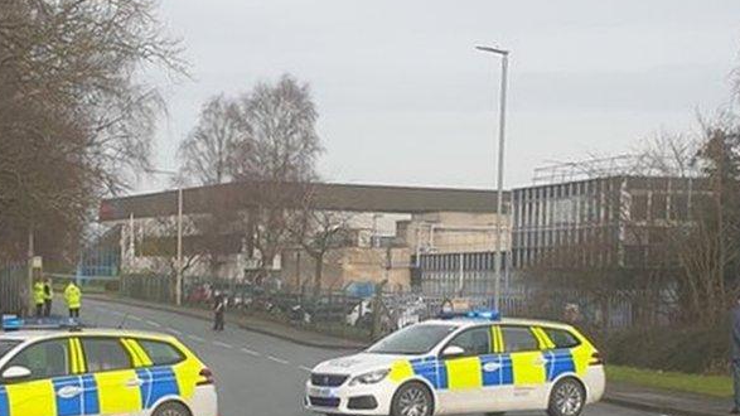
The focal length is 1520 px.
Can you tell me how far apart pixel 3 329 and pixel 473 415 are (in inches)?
319

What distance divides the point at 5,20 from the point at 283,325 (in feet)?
141

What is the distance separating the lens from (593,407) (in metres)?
26.0

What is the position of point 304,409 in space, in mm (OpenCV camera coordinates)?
(-1011, 3103, 23351)

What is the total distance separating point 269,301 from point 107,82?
138 ft

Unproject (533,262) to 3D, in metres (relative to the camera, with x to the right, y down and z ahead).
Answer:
(5.27, 1.77, 49.07)

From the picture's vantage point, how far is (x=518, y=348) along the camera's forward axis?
21826mm

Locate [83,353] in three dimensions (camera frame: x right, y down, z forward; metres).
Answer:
(-3.05, 1.55, 16.08)

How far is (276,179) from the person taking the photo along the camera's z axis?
79.1 m

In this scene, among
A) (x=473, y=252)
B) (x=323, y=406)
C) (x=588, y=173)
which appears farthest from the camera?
(x=473, y=252)

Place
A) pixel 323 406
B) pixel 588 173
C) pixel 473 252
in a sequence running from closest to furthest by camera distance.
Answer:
pixel 323 406
pixel 588 173
pixel 473 252

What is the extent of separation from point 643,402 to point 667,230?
700 inches

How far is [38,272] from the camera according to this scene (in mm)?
63313

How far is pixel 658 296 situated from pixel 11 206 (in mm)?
20267

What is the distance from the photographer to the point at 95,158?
126 feet

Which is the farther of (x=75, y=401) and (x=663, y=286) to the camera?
(x=663, y=286)

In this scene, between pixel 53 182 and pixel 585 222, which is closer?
pixel 53 182

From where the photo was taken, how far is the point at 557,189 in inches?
2233

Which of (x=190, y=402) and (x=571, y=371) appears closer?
(x=190, y=402)

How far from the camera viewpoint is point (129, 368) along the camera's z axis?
16.5 m

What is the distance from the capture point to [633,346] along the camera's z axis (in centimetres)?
3991

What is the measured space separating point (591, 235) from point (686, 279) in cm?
330

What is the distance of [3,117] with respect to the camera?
95.2 ft
